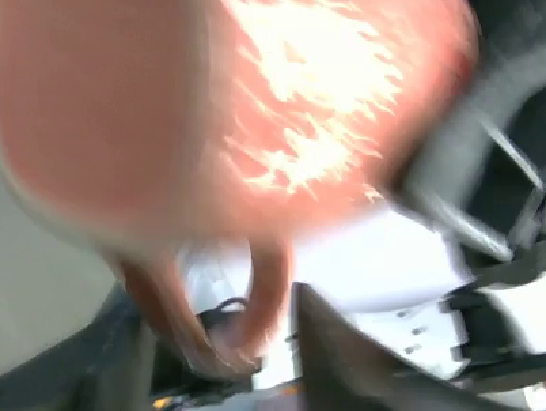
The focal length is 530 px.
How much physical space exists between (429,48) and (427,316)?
0.454 metres

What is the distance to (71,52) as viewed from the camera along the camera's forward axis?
0.273ft

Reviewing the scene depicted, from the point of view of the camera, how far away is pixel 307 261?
84.5 cm

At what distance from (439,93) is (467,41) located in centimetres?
2.1

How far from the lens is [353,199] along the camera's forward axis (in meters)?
0.106

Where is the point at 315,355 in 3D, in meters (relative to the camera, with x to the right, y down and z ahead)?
(0.010, 0.035, 0.124)

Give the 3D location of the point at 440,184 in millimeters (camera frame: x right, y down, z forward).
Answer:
(41, -5, 136)

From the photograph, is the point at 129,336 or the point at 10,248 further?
the point at 10,248

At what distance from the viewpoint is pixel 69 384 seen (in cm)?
7.8

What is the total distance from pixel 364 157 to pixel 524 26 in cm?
7.3

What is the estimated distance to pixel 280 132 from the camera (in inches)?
3.57

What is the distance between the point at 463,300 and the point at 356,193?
463 millimetres

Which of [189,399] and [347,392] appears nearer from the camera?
[347,392]

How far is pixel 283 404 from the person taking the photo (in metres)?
0.863

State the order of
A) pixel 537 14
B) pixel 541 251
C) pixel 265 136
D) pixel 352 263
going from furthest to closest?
pixel 352 263 > pixel 541 251 > pixel 537 14 > pixel 265 136

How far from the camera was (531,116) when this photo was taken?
0.177m

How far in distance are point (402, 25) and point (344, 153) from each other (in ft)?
0.100

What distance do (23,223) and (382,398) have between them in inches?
18.25

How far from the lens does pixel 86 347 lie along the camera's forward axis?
93 mm

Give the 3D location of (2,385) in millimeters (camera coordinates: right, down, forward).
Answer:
(-40, 27, 74)

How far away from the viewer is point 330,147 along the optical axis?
0.323 ft

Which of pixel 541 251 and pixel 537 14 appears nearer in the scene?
pixel 537 14

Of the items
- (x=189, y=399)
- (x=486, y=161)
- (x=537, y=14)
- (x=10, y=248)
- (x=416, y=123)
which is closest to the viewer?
(x=416, y=123)
